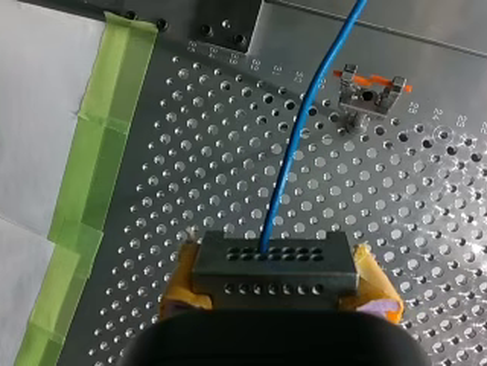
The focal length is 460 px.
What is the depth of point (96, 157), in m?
0.423
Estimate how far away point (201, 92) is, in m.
0.409
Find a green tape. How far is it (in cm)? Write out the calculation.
Pixel: (108, 105)
Opposite edges: (62, 188), (109, 201)
Size in pixels = sqrt((109 - 62)^2 + (201 - 188)^2) = 49 px
Real size: about 4.7 cm
Distance from the camera = focal length * real size / size in pixels = 460 * 4.7 / 49 = 44.1 cm
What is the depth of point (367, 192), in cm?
39.1
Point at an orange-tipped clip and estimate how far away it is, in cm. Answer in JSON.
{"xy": [361, 80], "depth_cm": 23.2}
